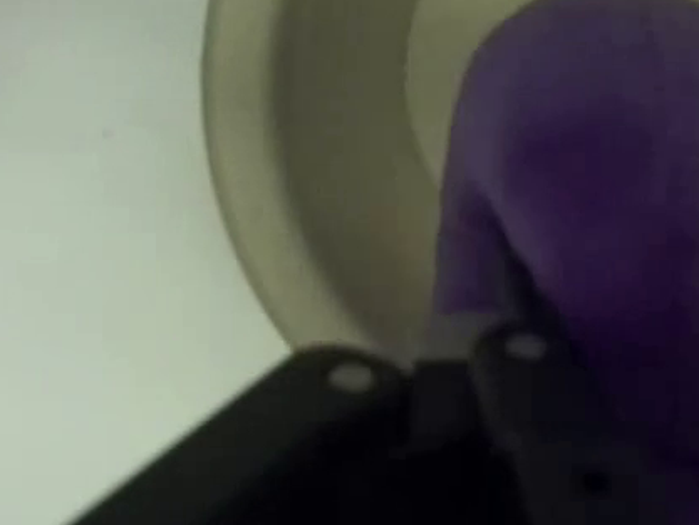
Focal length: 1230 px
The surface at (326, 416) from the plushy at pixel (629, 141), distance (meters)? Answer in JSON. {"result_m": 0.049}
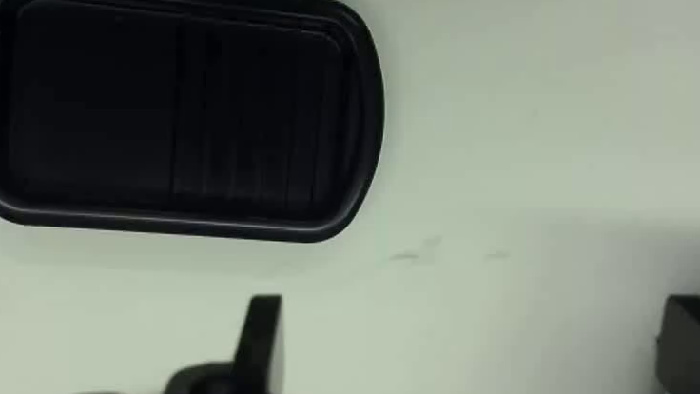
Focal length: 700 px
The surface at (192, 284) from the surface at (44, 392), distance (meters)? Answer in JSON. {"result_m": 0.121}
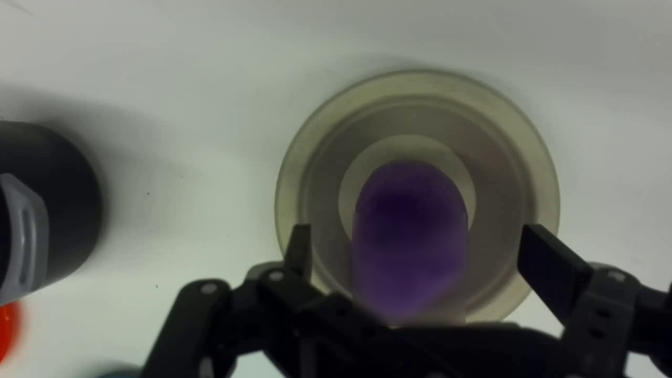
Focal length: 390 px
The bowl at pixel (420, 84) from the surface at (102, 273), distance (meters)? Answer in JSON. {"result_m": 0.254}
